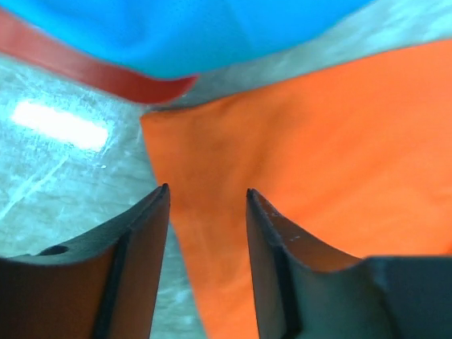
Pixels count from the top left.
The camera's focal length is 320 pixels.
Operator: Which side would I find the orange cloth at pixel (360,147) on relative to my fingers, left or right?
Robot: Right
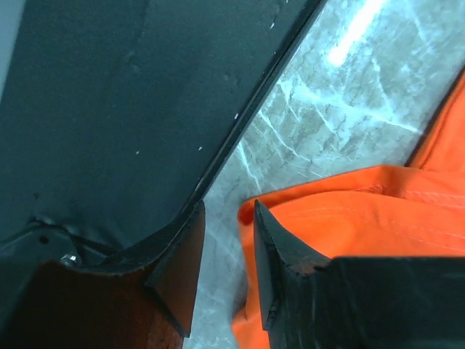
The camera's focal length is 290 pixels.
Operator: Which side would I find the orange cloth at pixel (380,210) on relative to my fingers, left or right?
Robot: Right
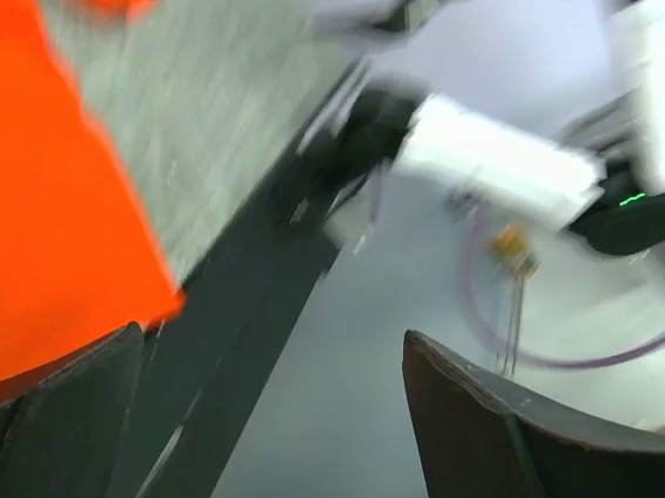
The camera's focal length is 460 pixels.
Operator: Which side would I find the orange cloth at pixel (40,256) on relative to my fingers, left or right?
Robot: Left
